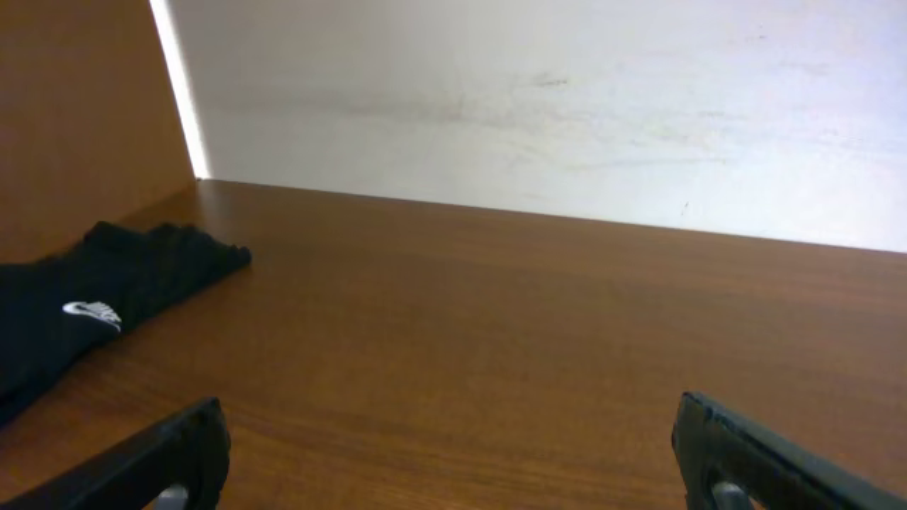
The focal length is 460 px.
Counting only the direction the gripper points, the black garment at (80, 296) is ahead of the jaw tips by 256 millimeters.
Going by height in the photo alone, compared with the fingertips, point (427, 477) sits lower.
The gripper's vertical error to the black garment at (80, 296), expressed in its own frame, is 127 millimeters down.
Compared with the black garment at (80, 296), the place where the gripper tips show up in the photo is lower.
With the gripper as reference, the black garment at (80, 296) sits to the left.
